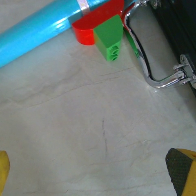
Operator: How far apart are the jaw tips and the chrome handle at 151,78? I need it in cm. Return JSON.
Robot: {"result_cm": 12.4}
